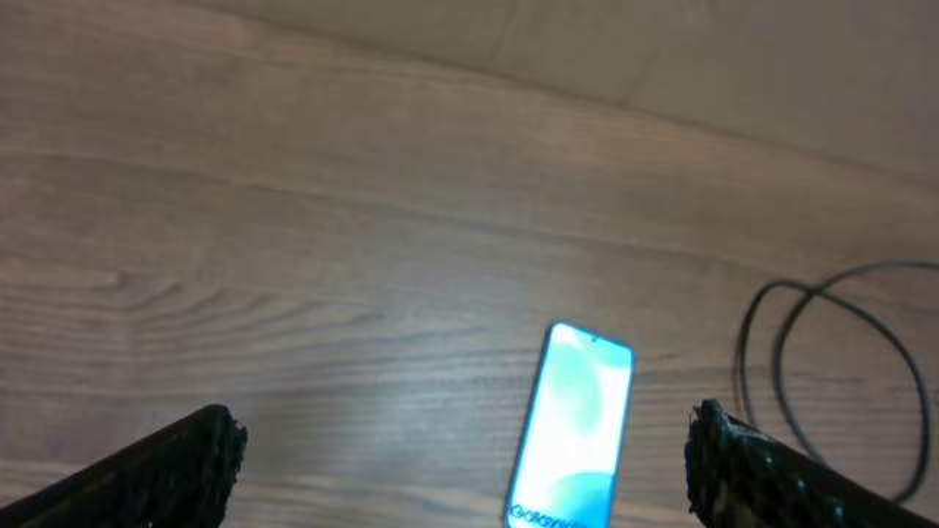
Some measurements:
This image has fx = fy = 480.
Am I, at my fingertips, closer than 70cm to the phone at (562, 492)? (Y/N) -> Y.
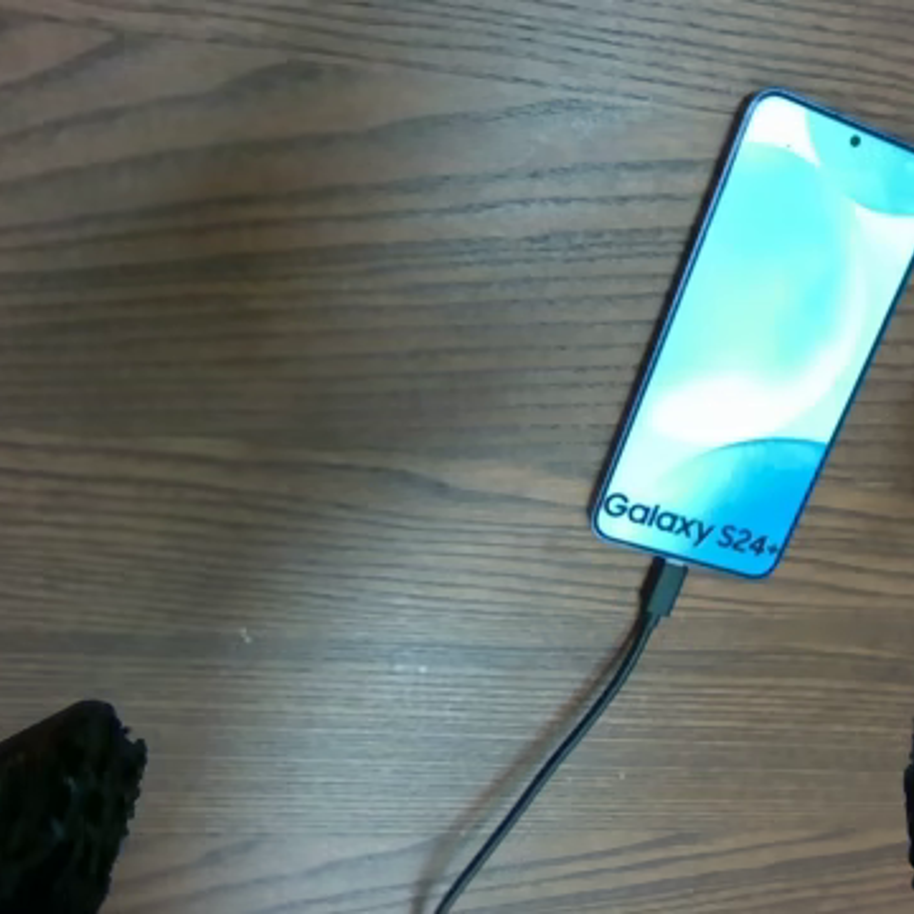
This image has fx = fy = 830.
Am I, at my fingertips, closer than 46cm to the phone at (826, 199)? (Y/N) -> Y.
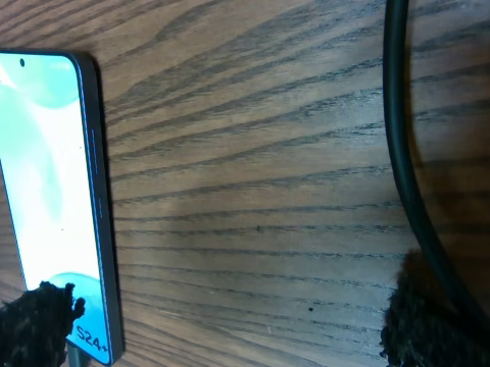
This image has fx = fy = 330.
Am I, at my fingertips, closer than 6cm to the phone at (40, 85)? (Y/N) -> N.
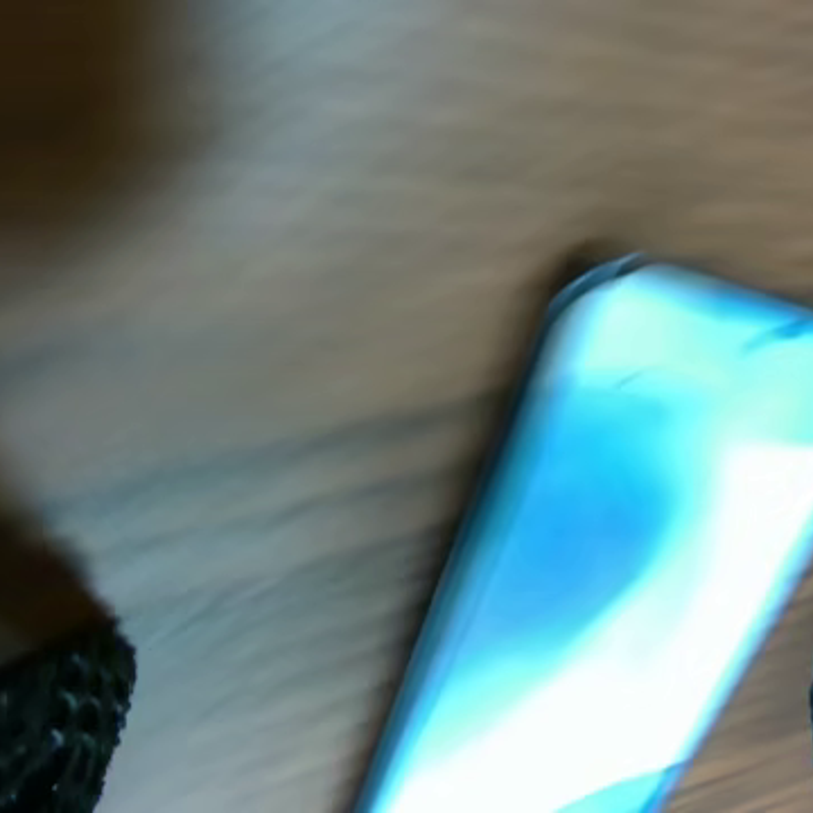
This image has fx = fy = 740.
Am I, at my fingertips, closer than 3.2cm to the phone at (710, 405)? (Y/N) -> N.
